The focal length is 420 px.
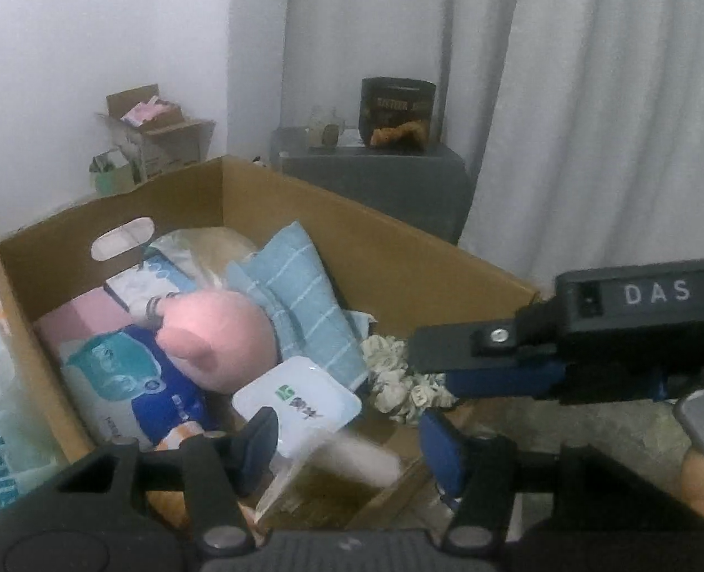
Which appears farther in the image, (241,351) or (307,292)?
(307,292)

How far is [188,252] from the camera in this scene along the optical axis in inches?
15.41

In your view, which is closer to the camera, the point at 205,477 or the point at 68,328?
the point at 205,477

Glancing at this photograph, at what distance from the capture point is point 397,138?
1096 millimetres

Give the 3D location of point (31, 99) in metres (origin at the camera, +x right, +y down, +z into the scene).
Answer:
(-1.353, -0.836, 1.234)

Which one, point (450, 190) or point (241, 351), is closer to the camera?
point (241, 351)

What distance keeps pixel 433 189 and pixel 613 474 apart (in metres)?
1.165

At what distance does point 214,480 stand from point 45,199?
202.1cm

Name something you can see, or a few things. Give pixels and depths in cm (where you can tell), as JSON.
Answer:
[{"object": "blurred gold tissue pack", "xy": [322, 488]}, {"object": "cardboard box", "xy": [399, 267], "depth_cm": 35.0}]

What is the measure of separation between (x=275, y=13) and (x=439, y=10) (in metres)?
0.676

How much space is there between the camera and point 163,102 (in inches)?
61.50

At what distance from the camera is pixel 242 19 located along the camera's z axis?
1301 millimetres

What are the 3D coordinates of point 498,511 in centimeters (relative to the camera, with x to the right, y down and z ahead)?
(2.7, 4.1, 6.4)

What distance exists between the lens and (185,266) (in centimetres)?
39.1

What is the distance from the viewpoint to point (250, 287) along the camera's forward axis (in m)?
0.315

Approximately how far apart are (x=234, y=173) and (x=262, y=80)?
131.8cm

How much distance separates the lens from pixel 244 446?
0.336 feet

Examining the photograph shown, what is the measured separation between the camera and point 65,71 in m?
1.299
